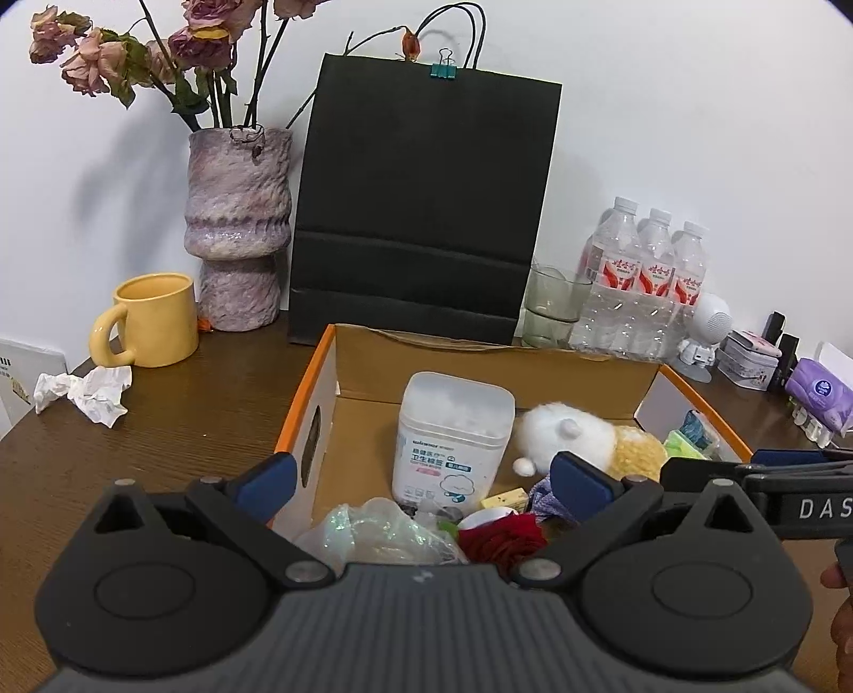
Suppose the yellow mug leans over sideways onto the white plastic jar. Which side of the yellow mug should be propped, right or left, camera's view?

right

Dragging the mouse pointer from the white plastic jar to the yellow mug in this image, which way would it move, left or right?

left

